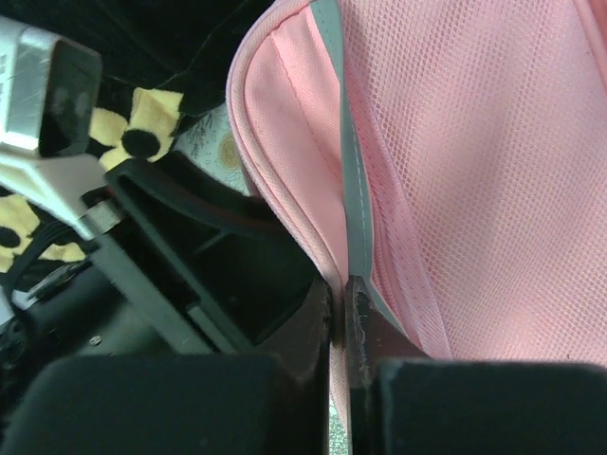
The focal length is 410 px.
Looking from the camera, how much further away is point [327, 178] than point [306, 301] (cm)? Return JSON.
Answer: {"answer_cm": 3.3}
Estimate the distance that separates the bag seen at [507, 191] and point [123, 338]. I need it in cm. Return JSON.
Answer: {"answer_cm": 16.1}
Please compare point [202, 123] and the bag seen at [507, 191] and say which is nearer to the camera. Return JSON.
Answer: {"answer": "bag seen at [507, 191]"}
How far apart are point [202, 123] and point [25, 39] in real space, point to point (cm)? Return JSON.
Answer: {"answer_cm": 31.6}
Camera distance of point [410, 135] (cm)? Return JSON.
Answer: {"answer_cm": 15.1}
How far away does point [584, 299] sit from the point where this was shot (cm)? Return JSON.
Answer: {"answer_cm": 15.2}
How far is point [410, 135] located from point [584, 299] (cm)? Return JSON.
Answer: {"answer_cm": 9.6}
